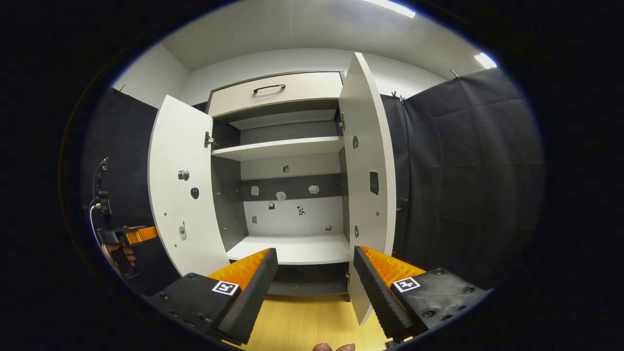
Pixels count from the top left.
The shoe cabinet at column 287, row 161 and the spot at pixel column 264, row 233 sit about 406 mm from each other.
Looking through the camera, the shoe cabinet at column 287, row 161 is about 623 mm away.
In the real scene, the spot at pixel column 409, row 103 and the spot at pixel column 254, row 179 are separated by 1135 mm, point to point.
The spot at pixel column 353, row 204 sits 365 mm from the camera.
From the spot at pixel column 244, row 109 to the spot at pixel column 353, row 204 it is 471 mm.
